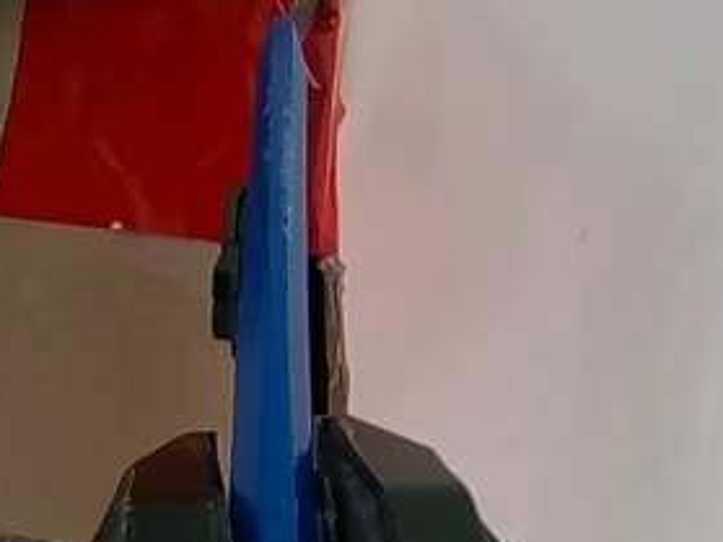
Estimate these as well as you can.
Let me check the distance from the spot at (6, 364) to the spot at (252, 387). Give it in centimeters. 7.8 cm
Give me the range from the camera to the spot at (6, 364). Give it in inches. 5.8 in
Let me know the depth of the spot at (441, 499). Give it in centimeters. 7.5 cm
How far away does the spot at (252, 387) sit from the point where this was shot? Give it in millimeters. 85 mm
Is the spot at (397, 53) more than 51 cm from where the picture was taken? no
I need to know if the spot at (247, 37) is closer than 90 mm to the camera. no
